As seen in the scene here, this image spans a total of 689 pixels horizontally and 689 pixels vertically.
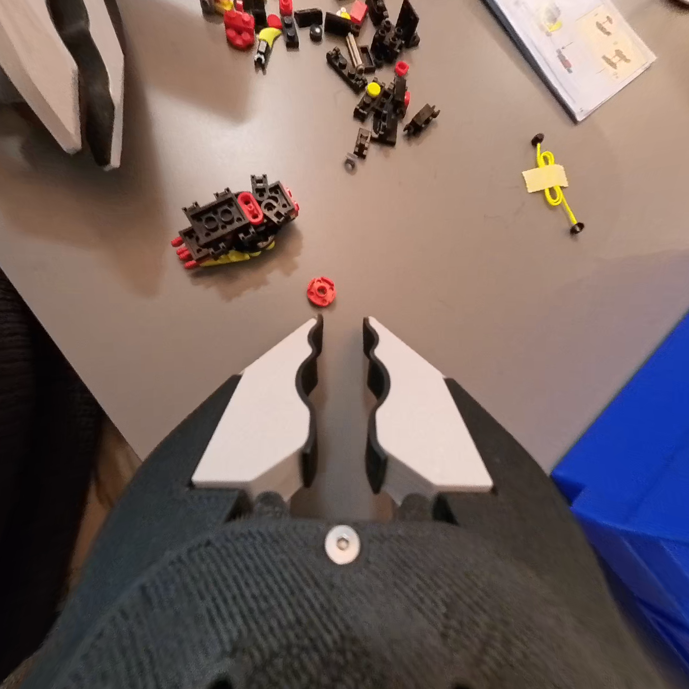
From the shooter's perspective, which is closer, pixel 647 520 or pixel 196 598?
pixel 196 598

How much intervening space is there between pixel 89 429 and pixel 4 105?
0.558ft

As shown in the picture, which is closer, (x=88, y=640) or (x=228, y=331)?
(x=88, y=640)

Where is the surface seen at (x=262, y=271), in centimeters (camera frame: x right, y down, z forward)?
(-4.5, -4.0, 15.8)

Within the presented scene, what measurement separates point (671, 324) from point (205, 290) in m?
0.312

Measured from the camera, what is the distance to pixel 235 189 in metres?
0.161

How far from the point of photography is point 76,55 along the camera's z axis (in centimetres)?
11.5

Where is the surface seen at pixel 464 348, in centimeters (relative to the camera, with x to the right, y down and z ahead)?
(7.3, 0.3, 17.5)

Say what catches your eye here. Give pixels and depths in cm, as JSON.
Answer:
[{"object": "blue bin", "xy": [633, 466], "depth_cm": 14.0}, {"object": "instruction booklet", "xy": [574, 52], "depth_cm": 21.6}, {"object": "plain grey table", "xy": [410, 261], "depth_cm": 17.6}]

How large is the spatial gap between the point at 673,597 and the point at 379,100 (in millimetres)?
289

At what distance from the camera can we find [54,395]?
145 millimetres

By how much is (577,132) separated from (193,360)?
303 millimetres

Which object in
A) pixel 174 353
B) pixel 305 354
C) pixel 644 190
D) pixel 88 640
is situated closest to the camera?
pixel 88 640

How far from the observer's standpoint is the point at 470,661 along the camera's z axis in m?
0.038

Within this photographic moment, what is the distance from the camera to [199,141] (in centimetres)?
16.0

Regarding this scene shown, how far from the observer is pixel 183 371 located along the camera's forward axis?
14.5 centimetres

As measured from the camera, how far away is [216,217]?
13.7cm

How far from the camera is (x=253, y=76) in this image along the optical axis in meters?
0.170
